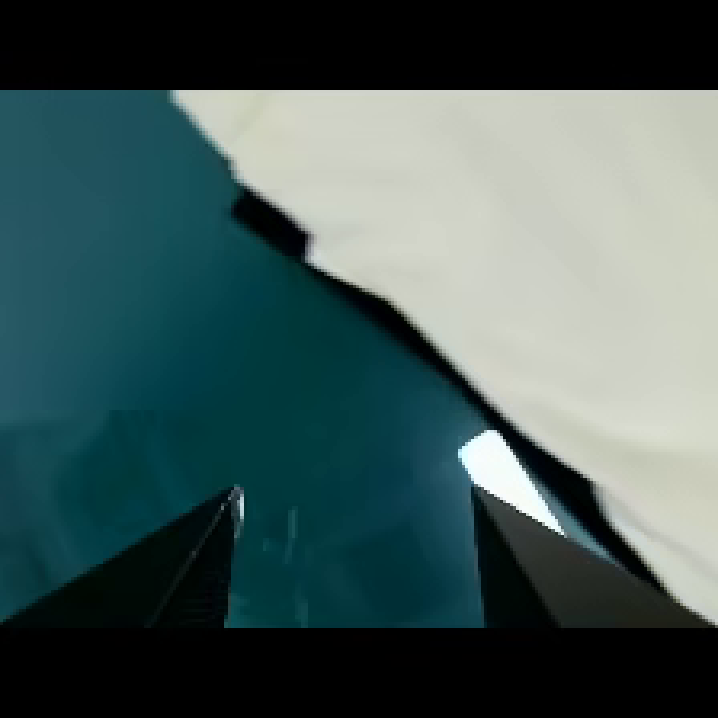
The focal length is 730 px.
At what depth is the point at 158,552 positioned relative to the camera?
131 mm

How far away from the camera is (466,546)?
406 mm

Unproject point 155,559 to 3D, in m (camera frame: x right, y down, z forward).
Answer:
(-0.027, 0.028, 0.128)

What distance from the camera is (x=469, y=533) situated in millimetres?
406

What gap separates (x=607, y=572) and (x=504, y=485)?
0.289m

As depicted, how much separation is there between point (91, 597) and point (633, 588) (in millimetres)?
83

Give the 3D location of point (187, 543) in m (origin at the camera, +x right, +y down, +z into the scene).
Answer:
(-0.023, 0.027, 0.136)

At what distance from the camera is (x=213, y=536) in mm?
146

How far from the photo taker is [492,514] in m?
0.147

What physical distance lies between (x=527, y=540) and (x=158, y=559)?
0.217 ft

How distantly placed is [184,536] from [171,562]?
1.1 cm

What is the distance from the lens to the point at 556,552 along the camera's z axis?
0.127 metres

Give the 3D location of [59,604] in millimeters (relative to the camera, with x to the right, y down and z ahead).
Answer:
(-38, 31, 112)

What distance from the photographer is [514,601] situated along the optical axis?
134mm

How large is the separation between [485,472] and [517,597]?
0.920 ft

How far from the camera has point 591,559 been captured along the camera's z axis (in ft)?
0.410

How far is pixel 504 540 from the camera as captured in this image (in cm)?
13.5
